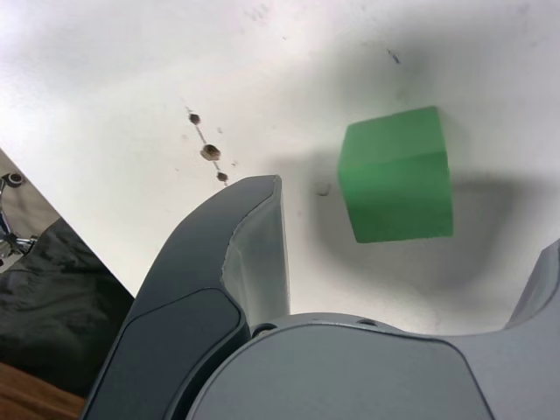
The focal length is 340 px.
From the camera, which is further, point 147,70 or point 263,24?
point 147,70

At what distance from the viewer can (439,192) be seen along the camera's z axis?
122mm

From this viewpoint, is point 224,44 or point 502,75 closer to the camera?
point 502,75

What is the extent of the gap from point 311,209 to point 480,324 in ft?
0.443

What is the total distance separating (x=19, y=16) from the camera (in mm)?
168

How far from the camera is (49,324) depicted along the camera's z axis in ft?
1.417

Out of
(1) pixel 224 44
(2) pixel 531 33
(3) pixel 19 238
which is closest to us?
(2) pixel 531 33

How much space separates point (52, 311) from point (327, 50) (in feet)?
1.563

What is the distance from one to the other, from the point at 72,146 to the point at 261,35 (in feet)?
0.480

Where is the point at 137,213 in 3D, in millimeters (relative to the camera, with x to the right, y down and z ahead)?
(-99, 2, 241)

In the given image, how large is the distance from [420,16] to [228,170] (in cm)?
11.7

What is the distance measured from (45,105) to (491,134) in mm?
237

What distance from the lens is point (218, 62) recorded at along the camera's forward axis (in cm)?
15.7

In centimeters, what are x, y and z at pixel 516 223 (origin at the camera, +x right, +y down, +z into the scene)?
(11.8, 0.6, 16.7)

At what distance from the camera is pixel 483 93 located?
0.136 metres

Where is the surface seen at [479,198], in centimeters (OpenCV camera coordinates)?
(9.8, -0.6, 16.5)

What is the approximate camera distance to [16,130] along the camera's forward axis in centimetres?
22.0

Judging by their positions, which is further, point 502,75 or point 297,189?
point 297,189

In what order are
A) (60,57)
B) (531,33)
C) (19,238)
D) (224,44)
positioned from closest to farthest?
(531,33)
(224,44)
(60,57)
(19,238)

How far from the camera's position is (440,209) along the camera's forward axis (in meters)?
0.126

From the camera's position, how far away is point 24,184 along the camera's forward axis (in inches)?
54.97

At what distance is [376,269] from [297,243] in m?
0.052

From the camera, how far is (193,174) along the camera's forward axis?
204mm
